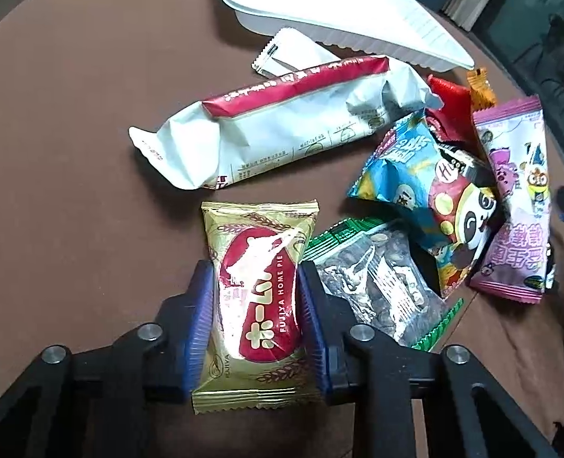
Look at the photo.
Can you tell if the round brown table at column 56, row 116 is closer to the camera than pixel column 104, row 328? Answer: No
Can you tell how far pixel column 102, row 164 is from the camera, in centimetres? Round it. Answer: 15 cm
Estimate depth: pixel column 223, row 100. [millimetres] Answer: 137 mm
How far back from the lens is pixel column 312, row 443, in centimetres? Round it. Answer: 12 cm
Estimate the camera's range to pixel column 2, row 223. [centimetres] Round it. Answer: 12 cm
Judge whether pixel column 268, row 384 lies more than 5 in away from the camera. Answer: No
